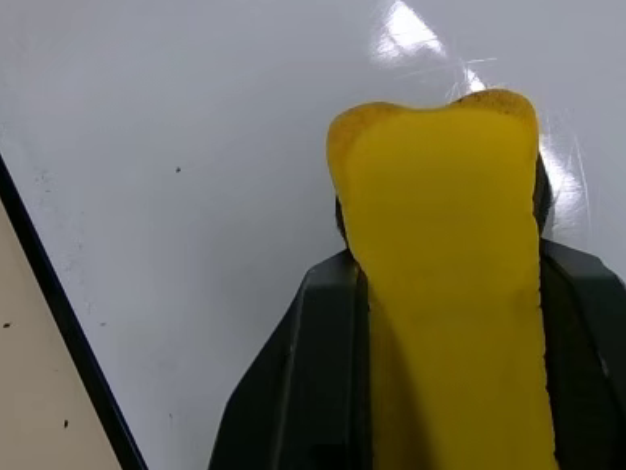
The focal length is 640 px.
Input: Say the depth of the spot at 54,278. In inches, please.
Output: The spot at 54,278 lies at roughly 5.9 inches from the camera.
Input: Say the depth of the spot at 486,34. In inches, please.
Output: The spot at 486,34 lies at roughly 4.8 inches from the camera.
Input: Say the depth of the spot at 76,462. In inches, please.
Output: The spot at 76,462 lies at roughly 5.3 inches from the camera.
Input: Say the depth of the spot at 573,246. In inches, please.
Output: The spot at 573,246 lies at roughly 4.3 inches from the camera.
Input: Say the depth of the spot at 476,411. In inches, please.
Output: The spot at 476,411 lies at roughly 3.1 inches from the camera.
